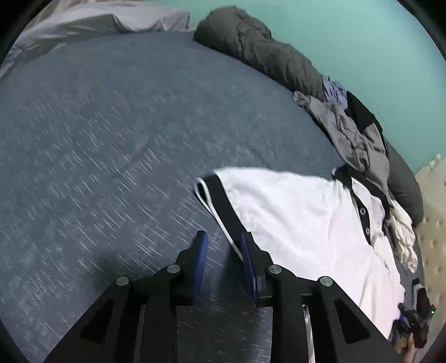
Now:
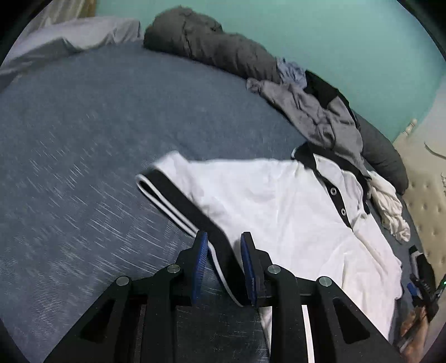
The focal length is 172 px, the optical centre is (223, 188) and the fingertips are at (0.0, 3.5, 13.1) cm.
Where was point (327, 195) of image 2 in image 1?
[357, 214]
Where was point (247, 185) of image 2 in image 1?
[306, 199]
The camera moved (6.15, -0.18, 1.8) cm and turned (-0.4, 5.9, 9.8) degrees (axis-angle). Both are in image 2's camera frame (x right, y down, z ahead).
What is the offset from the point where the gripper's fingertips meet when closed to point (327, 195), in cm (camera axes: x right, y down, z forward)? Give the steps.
Match in image 1: (357, 214)
Lens distortion: too large to triangulate
Depth: about 27.3 cm
Right of the camera: about 19.1 cm
Down from the camera: about 1.2 cm
Offset = (right, down, depth) - fingertips = (19.1, 1.2, 27.3) - (0.0, 3.5, 13.1) = (19.1, -2.3, 14.2) cm
Would the fingertips close on that exact spot? no
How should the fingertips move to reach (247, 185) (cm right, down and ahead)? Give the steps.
Match in image 1: (306, 199)
Lens distortion: too large to triangulate
Depth: about 20.4 cm
Right of the camera = (x - centre x) * depth / focal length = (247 - 223) * 20.4 / 172 = 2.8 cm
Down from the camera = (y - centre y) * depth / focal length = (185 - 188) * 20.4 / 172 = -0.4 cm
Offset = (right, down, depth) - fingertips = (2.8, -0.4, 20.4) - (0.0, 3.5, 13.1) = (2.8, -3.9, 7.3) cm
Would the fingertips close on that exact spot? no
